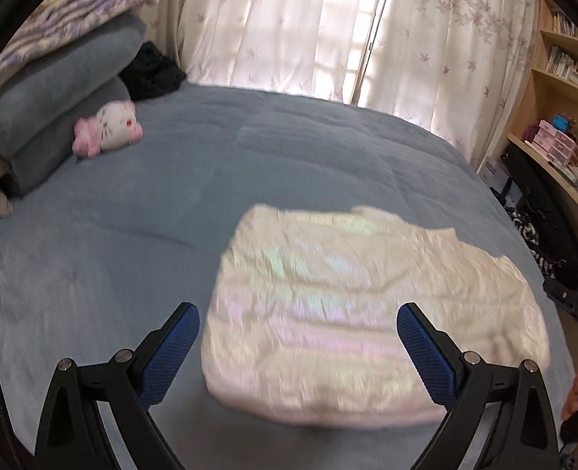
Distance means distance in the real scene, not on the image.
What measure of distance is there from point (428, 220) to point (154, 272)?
1.823 ft

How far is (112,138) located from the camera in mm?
488

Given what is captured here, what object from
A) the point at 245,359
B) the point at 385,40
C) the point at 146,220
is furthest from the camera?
the point at 385,40

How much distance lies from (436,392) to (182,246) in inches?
14.46

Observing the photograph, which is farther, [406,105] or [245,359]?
[406,105]

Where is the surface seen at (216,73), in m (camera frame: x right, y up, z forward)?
(-0.391, 0.859, 1.055)

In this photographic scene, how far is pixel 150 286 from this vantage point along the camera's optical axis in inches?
11.50

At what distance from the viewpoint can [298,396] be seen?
0.667ft

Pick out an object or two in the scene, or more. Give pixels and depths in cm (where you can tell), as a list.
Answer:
- curtains (297, 28): 86.9 cm
- pink-and-white plush toy (108, 129): 47.4 cm
- shiny cream garment (367, 309): 27.1 cm
- blue-grey bed cover (139, 214): 38.5 cm
- desk (565, 100)

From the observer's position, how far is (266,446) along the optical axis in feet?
0.61

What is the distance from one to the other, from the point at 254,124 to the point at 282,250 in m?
0.54

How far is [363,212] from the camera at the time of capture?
16.37 inches

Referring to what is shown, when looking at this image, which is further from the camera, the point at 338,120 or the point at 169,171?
the point at 338,120

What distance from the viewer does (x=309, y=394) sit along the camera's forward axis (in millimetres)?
205

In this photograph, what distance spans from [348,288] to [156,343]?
0.25m

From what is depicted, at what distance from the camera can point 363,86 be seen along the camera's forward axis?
1071 millimetres

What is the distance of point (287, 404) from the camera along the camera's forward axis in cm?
19.7

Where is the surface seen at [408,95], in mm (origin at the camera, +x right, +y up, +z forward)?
(620, 731, 1013)
